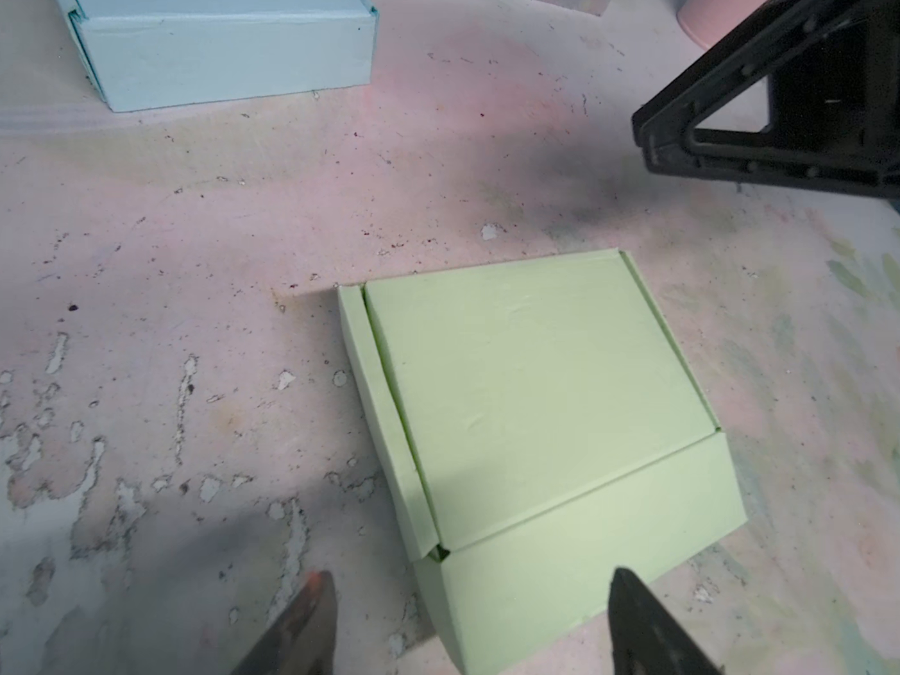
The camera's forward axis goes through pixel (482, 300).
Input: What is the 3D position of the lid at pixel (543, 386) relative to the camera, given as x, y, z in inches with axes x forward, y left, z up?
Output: 7.2, -1.2, -0.7
